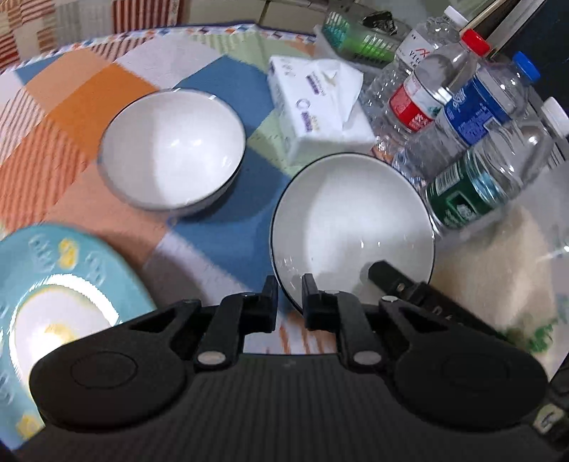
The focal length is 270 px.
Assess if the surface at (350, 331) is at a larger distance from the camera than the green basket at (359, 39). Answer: No
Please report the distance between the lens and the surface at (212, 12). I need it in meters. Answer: 0.825
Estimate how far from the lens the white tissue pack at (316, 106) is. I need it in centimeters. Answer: 24.9
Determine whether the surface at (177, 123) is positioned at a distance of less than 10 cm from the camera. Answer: No
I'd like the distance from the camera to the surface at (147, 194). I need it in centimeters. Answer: 20.4
